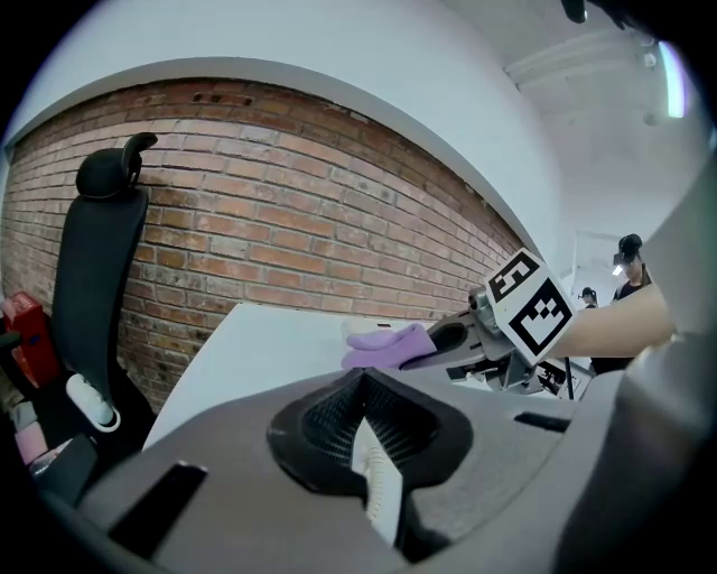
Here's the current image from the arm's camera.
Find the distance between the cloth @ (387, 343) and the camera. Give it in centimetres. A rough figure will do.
It's about 21cm away.
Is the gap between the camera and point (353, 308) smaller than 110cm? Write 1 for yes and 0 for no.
1
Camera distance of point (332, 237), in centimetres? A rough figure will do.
The camera is 52cm from point (332, 237).
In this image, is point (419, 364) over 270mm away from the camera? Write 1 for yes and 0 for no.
0
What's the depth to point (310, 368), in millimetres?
288mm.
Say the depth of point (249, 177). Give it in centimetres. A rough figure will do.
39cm from the camera.
